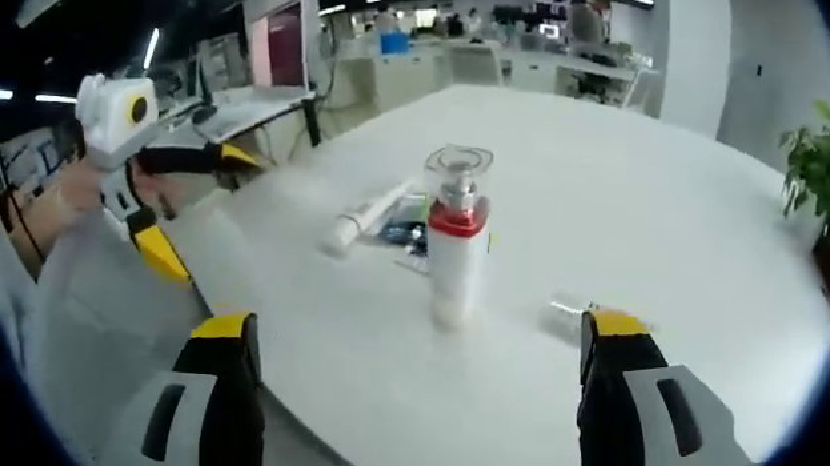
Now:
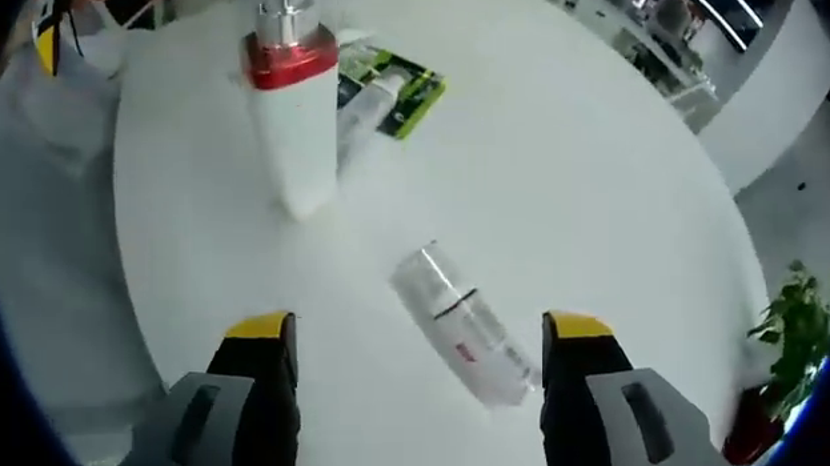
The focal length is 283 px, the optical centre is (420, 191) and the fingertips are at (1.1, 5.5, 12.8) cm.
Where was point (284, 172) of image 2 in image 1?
[468, 293]
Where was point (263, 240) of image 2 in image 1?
[438, 353]
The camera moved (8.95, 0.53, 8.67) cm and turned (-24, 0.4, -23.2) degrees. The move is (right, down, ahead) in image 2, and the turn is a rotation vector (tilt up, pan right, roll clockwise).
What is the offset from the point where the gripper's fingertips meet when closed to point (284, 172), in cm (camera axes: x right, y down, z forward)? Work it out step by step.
Same point in image 1: (468, 293)
Lens distortion: small
With the camera's turn undone = (468, 293) rotated by (24, -0.4, 23.2) degrees = (445, 183)
Parallax in x = 445 - 284 = 161 px
Pixels from centre = 445 - 420 = 25 px
Depth = (focal length * move right - pixels from centre * move ahead) / parallax = (283 * 8.95 - 25 * 8.67) / 161 = (2532.85 - 216.75) / 161 = 2316.1 / 161 = 14.4 cm
Right of the camera ~ -7.6 cm
Down from the camera ~ -1.1 cm
From the fingertips = (right, down, depth) - fingertips = (-7.6, -1.1, 14.4) - (1.1, 5.5, 12.8) = (-8.7, -6.6, 1.6) cm
Would closing now pinch that exact spot? no
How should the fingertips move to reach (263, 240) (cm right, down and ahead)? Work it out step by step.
Same point in image 1: (438, 353)
Lens distortion: too large to triangulate
Estimated depth ~ 17.3 cm
Right of the camera ~ -10.9 cm
Down from the camera ~ 3.4 cm
From the fingertips = (right, down, depth) - fingertips = (-10.9, 3.4, 17.3) - (1.1, 5.5, 12.8) = (-12.0, -2.1, 4.5) cm
Would closing now pinch that exact spot? no
